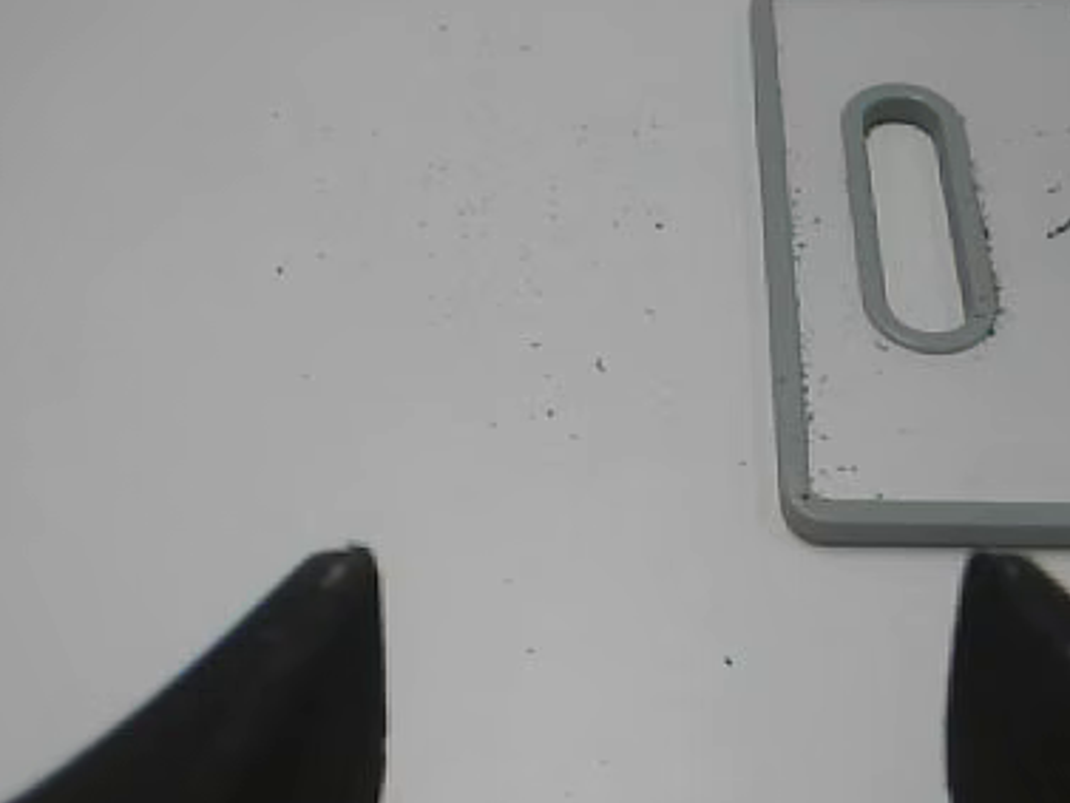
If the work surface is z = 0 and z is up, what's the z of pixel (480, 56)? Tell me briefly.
Its height is 0.0 cm.
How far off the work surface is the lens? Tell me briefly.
It's 33.4 cm up.
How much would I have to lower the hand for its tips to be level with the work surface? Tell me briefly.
I'd estimate 21.9 cm.
